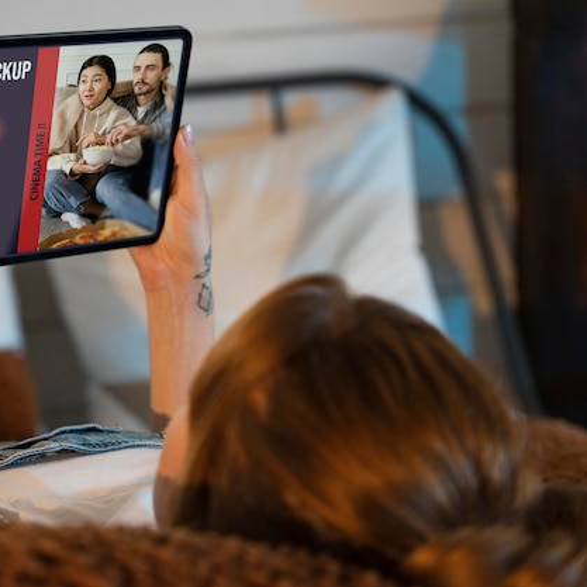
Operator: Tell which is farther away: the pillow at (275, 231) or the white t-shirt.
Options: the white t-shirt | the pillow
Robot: the pillow
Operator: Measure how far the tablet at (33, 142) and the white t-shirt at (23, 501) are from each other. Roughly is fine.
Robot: 0.3 meters.
